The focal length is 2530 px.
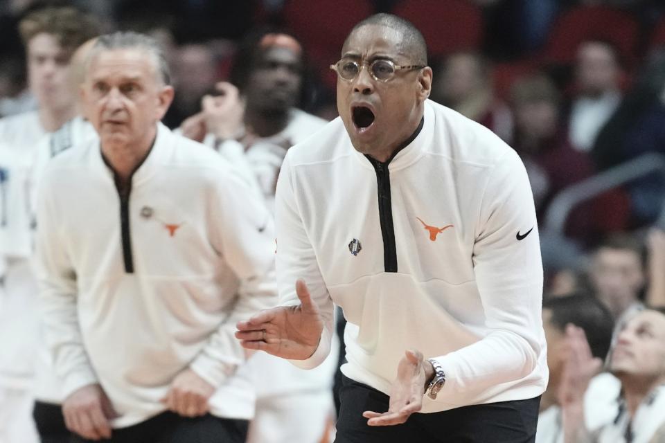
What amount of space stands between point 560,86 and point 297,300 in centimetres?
1065

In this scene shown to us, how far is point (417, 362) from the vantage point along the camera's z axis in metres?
6.57

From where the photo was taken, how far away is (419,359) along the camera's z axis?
658 cm

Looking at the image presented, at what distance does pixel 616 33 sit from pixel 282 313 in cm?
1123

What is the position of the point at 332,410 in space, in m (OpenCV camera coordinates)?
(0.00, 0.93, 12.42)

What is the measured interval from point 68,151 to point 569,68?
8766 mm

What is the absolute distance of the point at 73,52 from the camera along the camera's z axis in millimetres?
12133

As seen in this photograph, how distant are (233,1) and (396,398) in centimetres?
1249

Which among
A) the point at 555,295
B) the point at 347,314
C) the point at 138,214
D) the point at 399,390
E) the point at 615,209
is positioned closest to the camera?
the point at 399,390

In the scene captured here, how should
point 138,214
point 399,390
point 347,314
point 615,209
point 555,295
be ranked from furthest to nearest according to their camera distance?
point 615,209
point 555,295
point 138,214
point 347,314
point 399,390

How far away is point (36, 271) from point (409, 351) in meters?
3.76

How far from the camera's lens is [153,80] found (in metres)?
9.40

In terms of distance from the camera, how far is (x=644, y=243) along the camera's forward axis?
14742 mm

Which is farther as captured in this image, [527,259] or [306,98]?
[306,98]

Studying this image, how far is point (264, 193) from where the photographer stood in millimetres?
11820

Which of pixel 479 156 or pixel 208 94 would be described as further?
pixel 208 94

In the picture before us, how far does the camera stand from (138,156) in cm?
930

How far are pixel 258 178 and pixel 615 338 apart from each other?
1919mm

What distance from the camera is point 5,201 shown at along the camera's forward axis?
38.2ft

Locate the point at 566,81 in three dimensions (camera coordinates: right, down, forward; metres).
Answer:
(1.65, -0.99, 17.89)

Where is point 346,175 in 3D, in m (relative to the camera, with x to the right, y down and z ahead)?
(0.04, -0.13, 7.41)

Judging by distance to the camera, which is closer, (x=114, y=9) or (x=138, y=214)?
(x=138, y=214)

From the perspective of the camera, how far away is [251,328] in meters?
7.16
